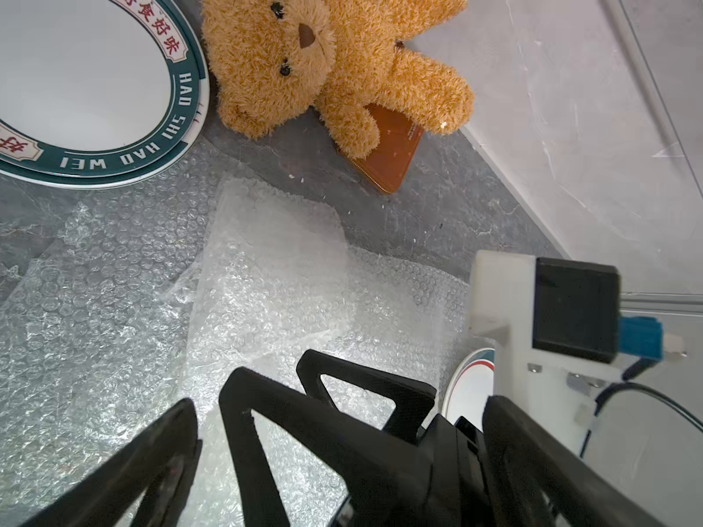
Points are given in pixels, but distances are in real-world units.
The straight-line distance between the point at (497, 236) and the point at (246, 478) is 56 centimetres.
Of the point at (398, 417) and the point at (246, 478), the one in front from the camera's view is the point at (246, 478).
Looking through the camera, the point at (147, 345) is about 26 centimetres away.
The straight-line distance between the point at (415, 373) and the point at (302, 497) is 20 centimetres.
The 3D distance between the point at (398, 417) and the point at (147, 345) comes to 23 centimetres.
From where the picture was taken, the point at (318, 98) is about 33 centimetres away.
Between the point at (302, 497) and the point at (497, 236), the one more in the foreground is the point at (302, 497).
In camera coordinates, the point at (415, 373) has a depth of 42 centimetres.
